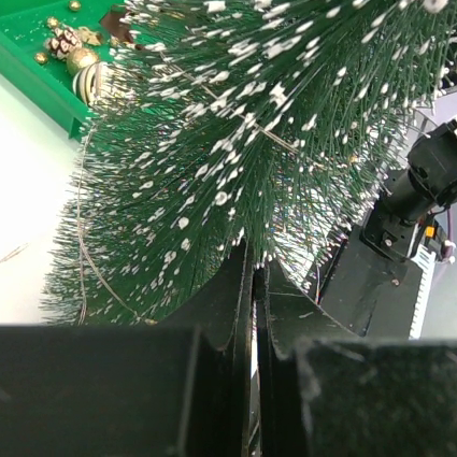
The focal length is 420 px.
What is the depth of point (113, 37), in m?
0.55
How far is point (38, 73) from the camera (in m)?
0.39
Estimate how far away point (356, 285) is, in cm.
49.9
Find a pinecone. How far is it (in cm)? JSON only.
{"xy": [65, 42], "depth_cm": 46.9}
